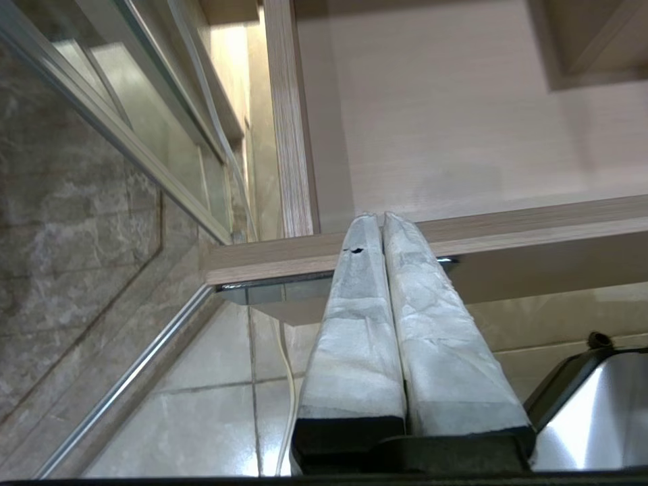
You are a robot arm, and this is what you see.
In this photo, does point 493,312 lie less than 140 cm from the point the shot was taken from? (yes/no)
Yes.
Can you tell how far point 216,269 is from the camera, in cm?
The depth is 16.8 cm.
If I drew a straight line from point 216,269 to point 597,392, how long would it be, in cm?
It comes to 32.1 cm.
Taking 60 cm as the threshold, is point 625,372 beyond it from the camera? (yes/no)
No.
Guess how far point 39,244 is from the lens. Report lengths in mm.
Roughly 612 mm.
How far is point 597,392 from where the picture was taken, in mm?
That's 332 mm.
